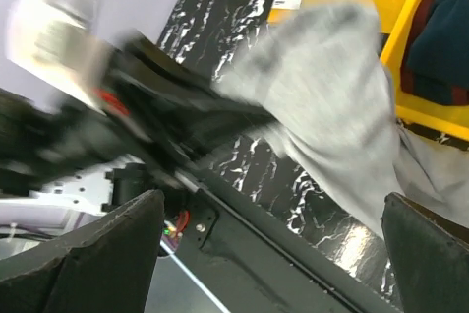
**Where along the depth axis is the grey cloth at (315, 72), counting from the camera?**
26.9 cm

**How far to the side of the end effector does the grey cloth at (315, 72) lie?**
right 3.1 cm

